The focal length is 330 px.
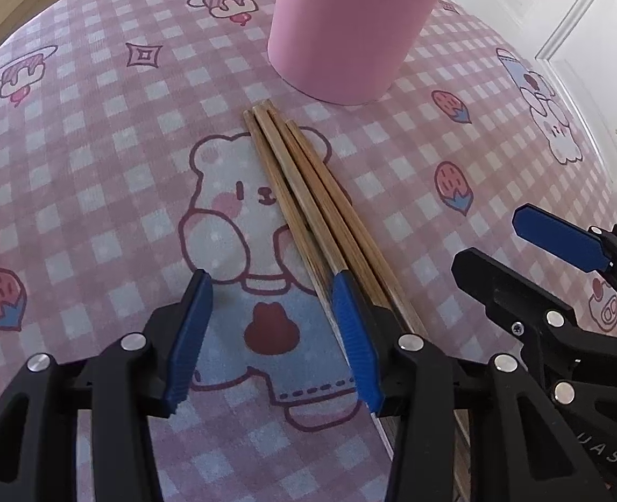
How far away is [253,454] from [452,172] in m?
0.170

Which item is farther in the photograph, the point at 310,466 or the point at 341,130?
the point at 341,130

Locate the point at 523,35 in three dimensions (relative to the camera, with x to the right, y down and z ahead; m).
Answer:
(0.389, -0.343, 0.393)

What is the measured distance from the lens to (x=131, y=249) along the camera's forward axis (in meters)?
0.121

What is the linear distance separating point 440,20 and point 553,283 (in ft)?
0.810

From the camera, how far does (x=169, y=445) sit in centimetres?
10.2

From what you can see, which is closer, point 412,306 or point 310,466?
point 310,466

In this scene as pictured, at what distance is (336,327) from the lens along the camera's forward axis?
130 millimetres

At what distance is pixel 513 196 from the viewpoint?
0.182 m

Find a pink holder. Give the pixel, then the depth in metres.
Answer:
(357,0), 0.108 metres

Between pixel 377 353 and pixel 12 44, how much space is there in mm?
287

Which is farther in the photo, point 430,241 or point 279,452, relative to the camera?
point 430,241

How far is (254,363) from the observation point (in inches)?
4.72

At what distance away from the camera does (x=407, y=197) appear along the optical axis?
0.525 ft

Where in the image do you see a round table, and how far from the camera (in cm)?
(66, 188), 11.9 cm

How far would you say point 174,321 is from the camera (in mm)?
88

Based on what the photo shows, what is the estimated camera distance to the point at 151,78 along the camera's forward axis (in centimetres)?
14.7

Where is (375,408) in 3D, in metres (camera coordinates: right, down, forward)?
(0.017, 0.039, 0.074)

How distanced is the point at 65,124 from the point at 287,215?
0.407 feet
